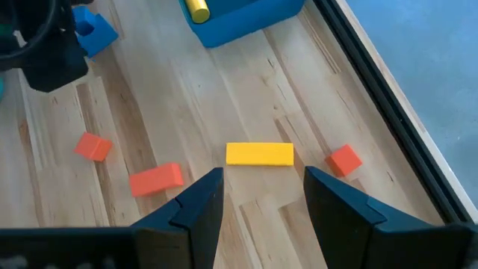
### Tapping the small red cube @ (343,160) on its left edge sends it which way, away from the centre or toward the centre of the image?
away from the centre

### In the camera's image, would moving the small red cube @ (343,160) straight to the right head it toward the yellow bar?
no

